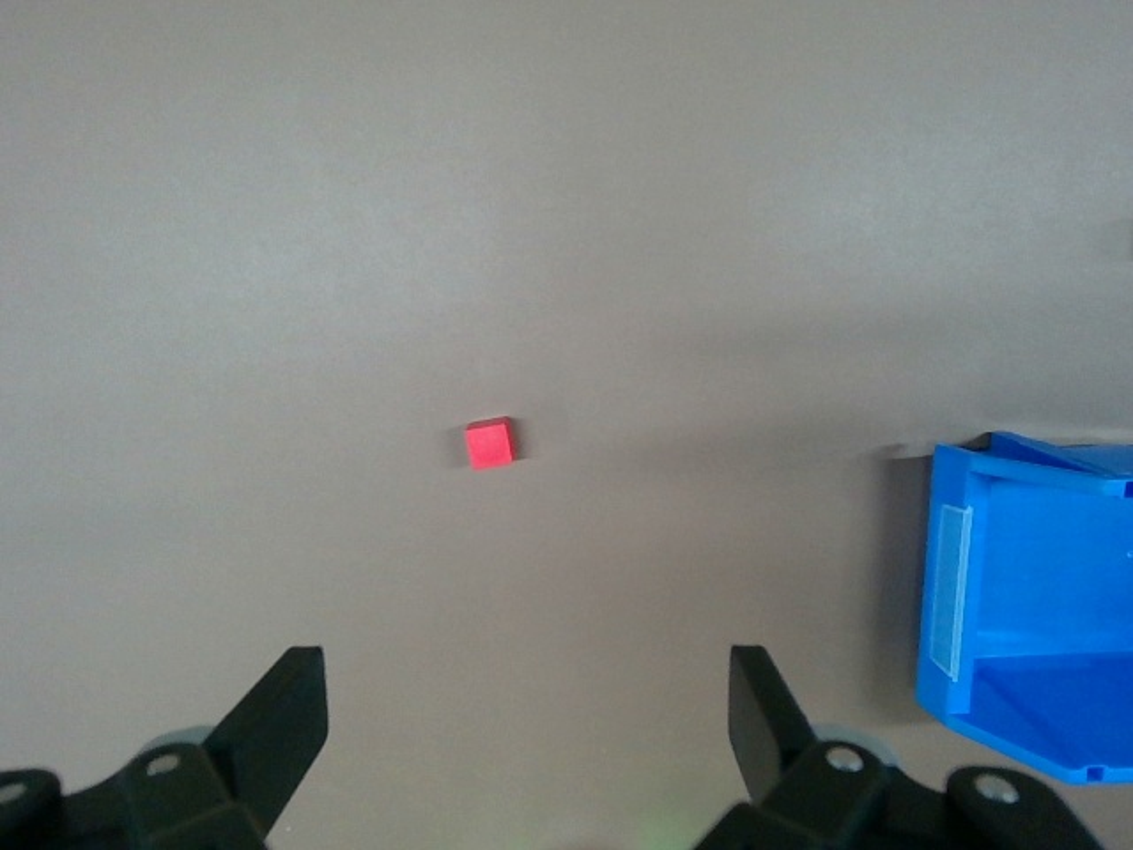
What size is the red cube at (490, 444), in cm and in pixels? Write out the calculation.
Actual span ≈ 4.0 cm
Edges: (486, 420), (494, 467)
Span in the image = √((494 − 486)² + (467 − 420)²) = 48 px
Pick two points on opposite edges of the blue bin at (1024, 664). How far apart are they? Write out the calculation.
Actual span ≈ 25.6 cm
Edges: (1025, 438), (1025, 762)
Span in the image = 762 − 438 = 324 px
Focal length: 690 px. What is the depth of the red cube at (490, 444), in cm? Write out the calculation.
Depth = focal length × actual span / span in the image = 690 × 4.0 / 48 = 57.5 cm
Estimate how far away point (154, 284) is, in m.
0.579
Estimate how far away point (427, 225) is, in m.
0.569
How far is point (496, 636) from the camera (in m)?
0.643
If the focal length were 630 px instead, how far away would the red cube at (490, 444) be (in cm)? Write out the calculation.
Depth = focal length × actual span / span in the image = 630 × 4.0 / 48 = 52.5 cm
